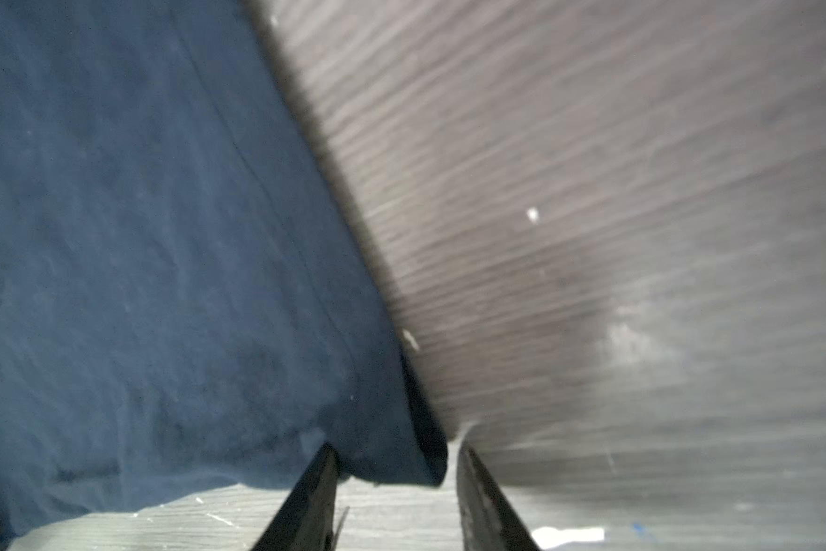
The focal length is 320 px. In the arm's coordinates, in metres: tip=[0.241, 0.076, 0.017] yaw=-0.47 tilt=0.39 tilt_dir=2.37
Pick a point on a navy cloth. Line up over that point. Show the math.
Navy cloth: at (184, 344)
Where the gripper would land: (399, 461)
Offset right in the image: about -0.065 m
Offset up in the image: about 0.030 m
Image right, in the arm's axes = (cos(yaw), sin(yaw)) = (cos(-0.47), sin(-0.47)) = (0.892, -0.453)
Image up, in the arm's axes = (-sin(yaw), cos(yaw)) = (0.453, 0.892)
Move = offset right * image right + offset up * image up = -0.065 * (0.892, -0.453) + 0.030 * (0.453, 0.892) = (-0.044, 0.056) m
New position = tip + move = (0.241, 0.076) + (-0.044, 0.056) = (0.197, 0.132) m
Distance to move = sqrt((-0.044)^2 + 0.056^2) = 0.071 m
Lined up before the move (within 0.02 m)? 0.071 >= 0.02, so no
